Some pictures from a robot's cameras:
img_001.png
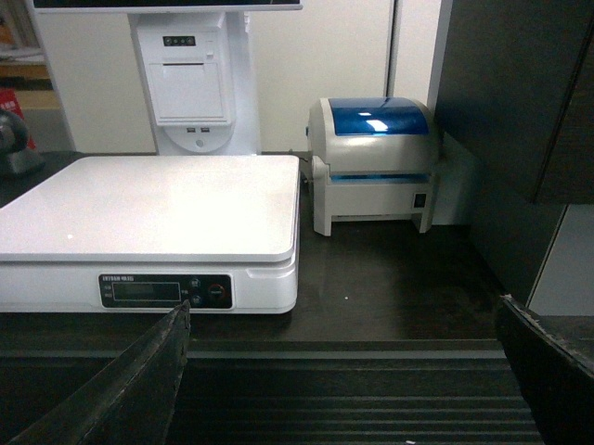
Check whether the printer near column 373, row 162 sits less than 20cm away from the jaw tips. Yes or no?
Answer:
No.
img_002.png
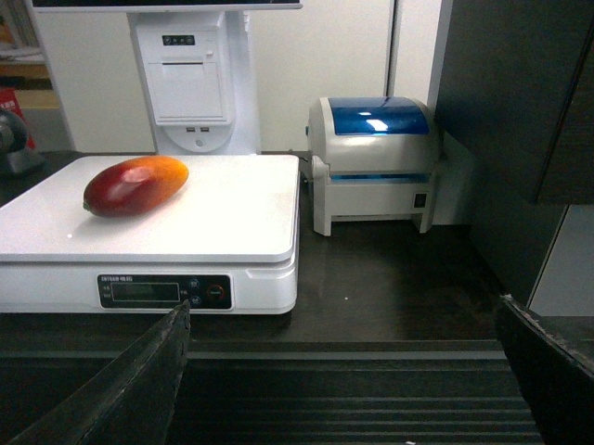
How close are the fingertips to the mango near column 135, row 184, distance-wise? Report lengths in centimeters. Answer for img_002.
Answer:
roughly 35.1cm
